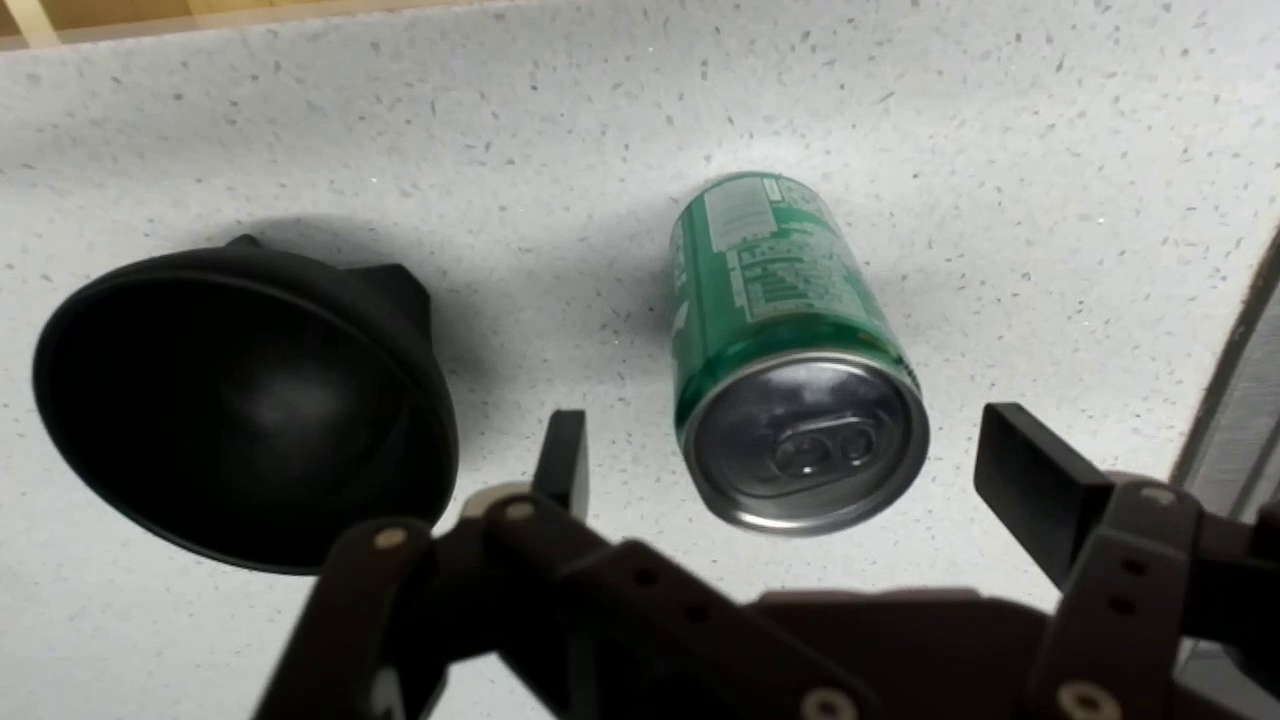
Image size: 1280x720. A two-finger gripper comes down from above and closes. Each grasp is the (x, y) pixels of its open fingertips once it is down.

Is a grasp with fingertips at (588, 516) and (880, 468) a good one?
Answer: No

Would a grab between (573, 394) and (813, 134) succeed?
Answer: No

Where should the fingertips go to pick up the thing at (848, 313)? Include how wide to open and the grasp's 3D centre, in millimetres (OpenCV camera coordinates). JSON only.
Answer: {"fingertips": [[642, 404], [944, 339]], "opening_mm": 76, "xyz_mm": [35, 5, 183]}

